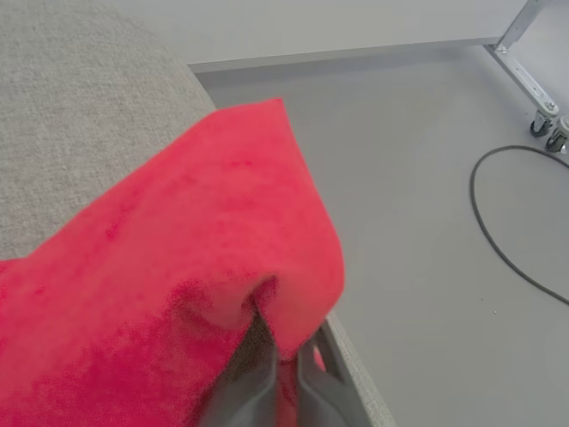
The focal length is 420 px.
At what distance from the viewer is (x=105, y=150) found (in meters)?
0.210

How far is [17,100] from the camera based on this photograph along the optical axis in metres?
0.213

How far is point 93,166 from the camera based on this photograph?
0.666 feet

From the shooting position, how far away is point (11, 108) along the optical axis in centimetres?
20.9

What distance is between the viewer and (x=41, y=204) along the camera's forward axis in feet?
0.600
